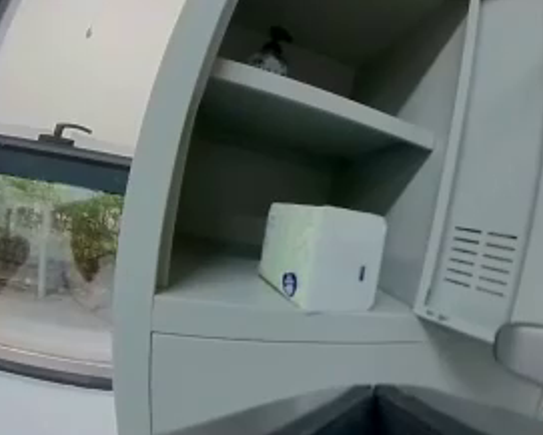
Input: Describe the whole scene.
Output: An open, pale grey cabinet with shelves stands beside a window that looks out on greenery. A white pack with a small dark blue mark sits on the lower shelf, and a small bottle-like item with a dark top is on the shelf above. Dark gripper parts show at the bottom edge, and a panel with vent slots is on the right.
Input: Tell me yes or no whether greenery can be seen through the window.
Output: Yes, it can.
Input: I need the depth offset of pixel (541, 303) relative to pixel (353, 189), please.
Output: Something like -35.9 cm.
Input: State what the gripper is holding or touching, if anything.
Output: Nothing visible.
